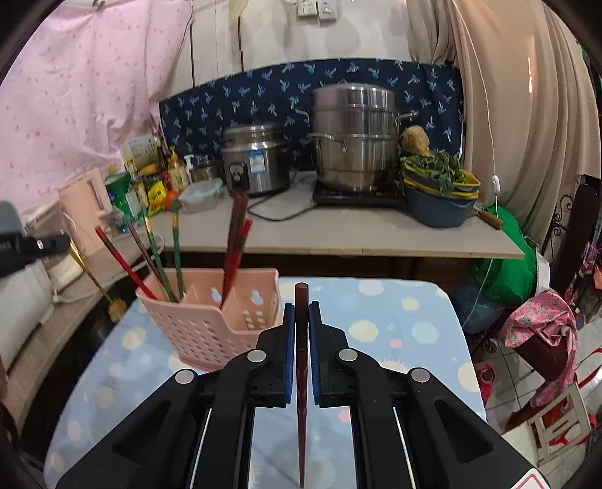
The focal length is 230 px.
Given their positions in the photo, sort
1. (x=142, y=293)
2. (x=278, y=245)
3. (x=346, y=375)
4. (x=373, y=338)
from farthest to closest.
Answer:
(x=278, y=245) > (x=373, y=338) > (x=142, y=293) > (x=346, y=375)

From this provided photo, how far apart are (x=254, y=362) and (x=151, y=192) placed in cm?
102.9

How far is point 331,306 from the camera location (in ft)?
1.324

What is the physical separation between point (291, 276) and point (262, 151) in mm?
424

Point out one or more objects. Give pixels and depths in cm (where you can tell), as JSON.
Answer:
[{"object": "pink slotted utensil basket", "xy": [210, 319], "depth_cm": 22.9}, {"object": "gold utensil", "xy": [94, 278]}, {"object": "blue dotted cloth", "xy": [395, 331], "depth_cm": 34.1}, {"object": "dark brown chopstick", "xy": [301, 376], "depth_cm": 12.0}]

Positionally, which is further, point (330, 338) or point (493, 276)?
point (493, 276)

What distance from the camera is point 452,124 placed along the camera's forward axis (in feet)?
2.239

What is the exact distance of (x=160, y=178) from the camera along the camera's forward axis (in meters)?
0.835

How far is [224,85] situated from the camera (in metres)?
0.806

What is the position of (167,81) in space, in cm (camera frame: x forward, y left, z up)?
(82.5, 71.7, 91.3)

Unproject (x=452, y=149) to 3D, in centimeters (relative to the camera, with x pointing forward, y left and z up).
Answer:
(72.2, -59.9, 41.3)

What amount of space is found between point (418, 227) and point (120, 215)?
3.165ft

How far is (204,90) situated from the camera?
822 millimetres

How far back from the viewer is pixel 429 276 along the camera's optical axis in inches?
25.80

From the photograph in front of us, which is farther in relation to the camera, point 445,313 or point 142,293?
point 445,313

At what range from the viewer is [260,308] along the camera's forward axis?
298 millimetres

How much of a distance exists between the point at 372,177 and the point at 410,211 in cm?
15.1

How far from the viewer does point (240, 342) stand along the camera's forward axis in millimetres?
250
